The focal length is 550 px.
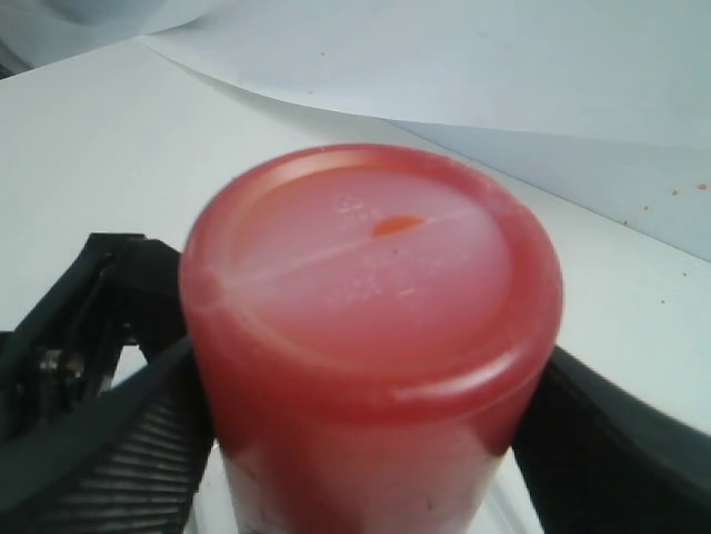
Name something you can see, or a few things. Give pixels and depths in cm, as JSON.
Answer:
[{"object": "backdrop", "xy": [667, 191], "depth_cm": 55.9}, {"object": "bottle", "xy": [367, 290], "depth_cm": 8.4}]

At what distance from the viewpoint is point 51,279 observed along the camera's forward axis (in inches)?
20.53

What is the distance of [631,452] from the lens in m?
0.071

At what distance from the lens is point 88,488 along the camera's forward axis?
0.215 feet

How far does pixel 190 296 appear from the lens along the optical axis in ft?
0.276

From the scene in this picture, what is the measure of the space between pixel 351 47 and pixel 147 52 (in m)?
0.440

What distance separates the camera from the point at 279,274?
0.282ft

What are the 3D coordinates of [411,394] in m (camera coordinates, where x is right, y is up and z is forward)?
(0.008, -0.020, 0.074)

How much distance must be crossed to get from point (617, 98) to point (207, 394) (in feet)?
1.518

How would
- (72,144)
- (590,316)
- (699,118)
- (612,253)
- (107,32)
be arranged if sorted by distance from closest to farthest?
1. (699,118)
2. (590,316)
3. (612,253)
4. (72,144)
5. (107,32)

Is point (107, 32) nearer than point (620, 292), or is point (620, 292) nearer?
point (620, 292)

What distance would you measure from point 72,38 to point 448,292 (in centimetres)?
115.6

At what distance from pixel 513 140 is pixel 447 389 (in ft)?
2.006

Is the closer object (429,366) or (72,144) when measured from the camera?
(429,366)

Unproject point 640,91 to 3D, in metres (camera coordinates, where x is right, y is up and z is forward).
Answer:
(0.232, 0.124, 0.448)

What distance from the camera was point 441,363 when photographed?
77 mm

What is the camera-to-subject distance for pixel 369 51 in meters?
0.617

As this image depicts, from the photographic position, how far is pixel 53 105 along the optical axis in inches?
30.18
